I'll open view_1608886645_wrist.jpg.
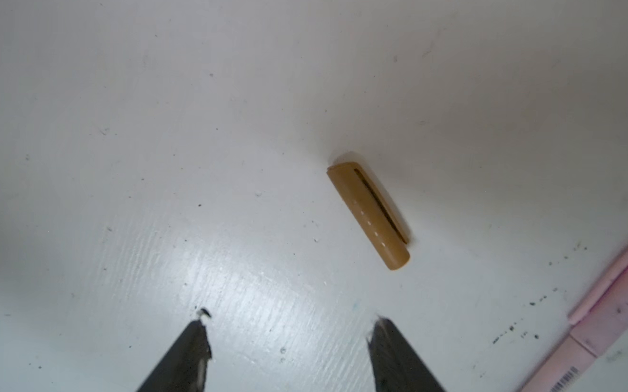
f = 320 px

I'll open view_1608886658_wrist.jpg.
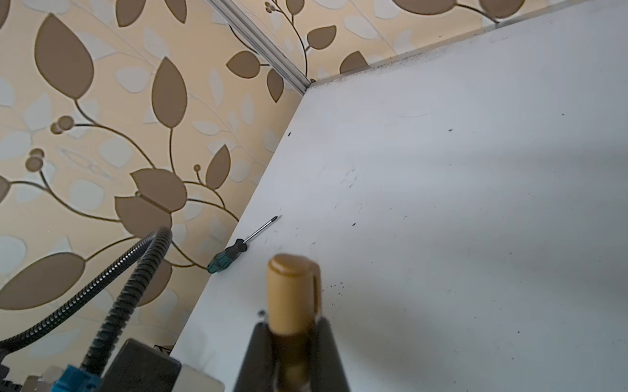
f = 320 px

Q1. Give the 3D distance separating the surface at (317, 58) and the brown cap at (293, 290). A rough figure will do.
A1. About 79 cm

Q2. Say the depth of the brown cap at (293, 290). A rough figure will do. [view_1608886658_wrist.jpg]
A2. About 9 cm

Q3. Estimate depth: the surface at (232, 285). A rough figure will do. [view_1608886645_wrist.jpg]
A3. About 19 cm

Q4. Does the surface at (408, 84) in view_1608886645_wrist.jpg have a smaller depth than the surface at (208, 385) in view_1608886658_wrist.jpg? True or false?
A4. False

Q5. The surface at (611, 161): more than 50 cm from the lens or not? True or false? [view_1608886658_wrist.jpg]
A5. False

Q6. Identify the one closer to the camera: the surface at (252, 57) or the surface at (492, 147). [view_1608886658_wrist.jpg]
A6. The surface at (492, 147)

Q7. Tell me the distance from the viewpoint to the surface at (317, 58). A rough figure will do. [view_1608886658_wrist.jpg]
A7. About 79 cm

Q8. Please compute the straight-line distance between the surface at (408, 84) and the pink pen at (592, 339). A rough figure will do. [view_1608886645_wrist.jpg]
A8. About 14 cm

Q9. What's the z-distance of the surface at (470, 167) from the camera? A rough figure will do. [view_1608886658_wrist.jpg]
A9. About 41 cm

